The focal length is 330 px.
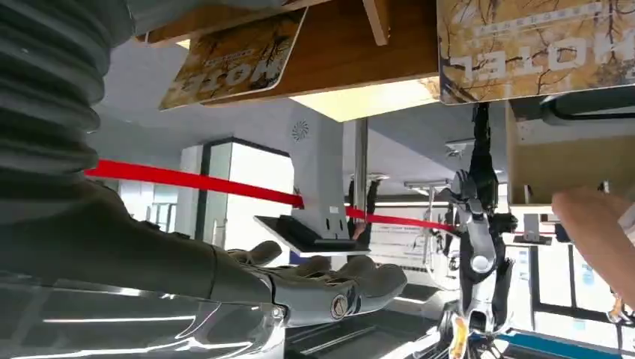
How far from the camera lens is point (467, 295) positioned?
1621 millimetres

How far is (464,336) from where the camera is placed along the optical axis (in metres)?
1.75

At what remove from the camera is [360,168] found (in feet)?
6.41

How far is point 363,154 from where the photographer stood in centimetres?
197.3

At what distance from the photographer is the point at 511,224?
1.71 meters

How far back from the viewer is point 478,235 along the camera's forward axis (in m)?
1.59

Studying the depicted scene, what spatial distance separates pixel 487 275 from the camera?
1.55 metres
